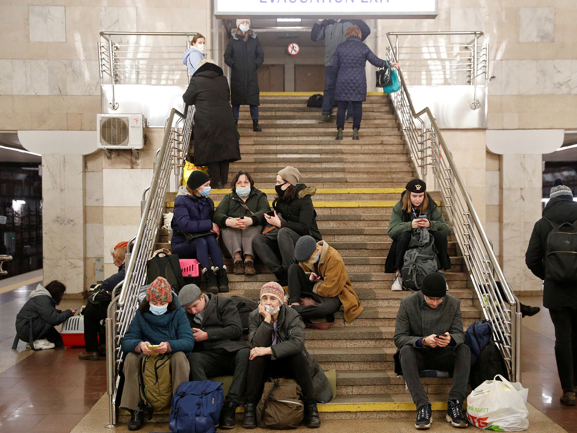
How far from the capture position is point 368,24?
13321 mm

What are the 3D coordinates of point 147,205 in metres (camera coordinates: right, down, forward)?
(-1.51, -0.11, 6.43)

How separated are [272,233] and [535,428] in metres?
3.29

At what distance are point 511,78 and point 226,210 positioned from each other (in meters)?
7.66

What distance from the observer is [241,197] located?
7.06 metres

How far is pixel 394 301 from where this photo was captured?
21.5 ft

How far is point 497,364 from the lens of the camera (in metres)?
5.25

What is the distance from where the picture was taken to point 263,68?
17.7m

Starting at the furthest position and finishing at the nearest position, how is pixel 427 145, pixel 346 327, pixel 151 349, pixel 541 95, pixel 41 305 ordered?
1. pixel 541 95
2. pixel 427 145
3. pixel 41 305
4. pixel 346 327
5. pixel 151 349

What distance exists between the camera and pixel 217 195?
8.25m

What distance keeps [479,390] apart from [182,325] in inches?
101

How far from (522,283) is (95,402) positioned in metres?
9.01

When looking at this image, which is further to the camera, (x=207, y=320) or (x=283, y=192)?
(x=283, y=192)

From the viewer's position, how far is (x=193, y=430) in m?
4.73

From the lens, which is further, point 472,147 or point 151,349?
point 472,147

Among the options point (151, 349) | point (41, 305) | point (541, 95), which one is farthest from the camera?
point (541, 95)

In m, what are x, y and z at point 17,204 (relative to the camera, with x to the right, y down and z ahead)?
(-8.03, -0.34, 17.89)

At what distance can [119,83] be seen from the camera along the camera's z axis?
12038 mm

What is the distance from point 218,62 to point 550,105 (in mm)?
7015

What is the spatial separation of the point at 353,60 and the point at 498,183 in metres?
4.36

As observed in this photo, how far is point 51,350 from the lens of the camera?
779cm

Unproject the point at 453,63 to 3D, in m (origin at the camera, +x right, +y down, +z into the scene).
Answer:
(3.35, -3.11, 12.06)

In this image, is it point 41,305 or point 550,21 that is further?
point 550,21
